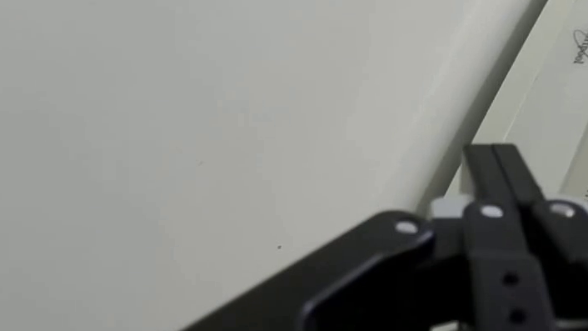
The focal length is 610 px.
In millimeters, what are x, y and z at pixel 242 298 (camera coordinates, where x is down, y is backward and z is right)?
(22, -103, -8)

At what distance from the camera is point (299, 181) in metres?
0.264

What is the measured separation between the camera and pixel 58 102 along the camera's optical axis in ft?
0.606

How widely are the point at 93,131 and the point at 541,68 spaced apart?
0.276m

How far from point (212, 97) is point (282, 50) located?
0.038m

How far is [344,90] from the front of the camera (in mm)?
274

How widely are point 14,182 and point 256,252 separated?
0.331 ft

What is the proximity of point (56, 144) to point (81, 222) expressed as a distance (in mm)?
26

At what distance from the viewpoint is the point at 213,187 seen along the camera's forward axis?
231 mm

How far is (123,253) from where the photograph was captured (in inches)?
8.30

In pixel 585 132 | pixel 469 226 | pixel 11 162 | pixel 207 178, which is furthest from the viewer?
pixel 585 132

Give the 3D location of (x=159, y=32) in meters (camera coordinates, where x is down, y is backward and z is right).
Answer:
(-0.043, -0.202, -0.043)

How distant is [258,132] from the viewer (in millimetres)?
242

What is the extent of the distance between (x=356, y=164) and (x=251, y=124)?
0.071 metres

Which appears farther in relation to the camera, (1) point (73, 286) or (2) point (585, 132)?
(2) point (585, 132)

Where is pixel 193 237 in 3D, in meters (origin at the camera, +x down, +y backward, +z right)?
(0.026, -0.230, -0.036)

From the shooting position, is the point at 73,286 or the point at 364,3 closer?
the point at 73,286

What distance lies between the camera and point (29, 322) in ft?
0.635

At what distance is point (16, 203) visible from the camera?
18.3 centimetres

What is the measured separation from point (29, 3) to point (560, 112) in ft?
0.920

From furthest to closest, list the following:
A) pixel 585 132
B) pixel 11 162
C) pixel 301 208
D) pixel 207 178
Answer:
pixel 585 132 > pixel 301 208 > pixel 207 178 > pixel 11 162

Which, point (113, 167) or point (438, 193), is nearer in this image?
point (113, 167)

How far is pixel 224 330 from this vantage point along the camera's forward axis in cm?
9.6
